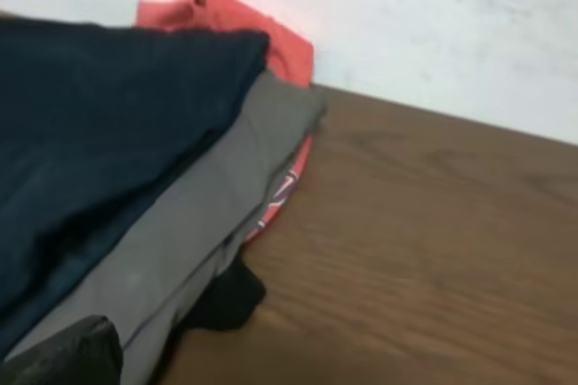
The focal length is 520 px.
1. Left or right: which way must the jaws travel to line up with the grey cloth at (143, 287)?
left
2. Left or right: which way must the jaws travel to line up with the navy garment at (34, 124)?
left
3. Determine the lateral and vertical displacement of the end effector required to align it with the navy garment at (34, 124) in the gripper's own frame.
0.257m to the left, 0.079m down
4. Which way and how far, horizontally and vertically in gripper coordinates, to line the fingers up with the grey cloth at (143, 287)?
0.131m to the left, 0.130m down
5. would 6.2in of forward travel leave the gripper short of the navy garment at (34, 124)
yes
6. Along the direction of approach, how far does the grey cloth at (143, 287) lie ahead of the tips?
0.168m
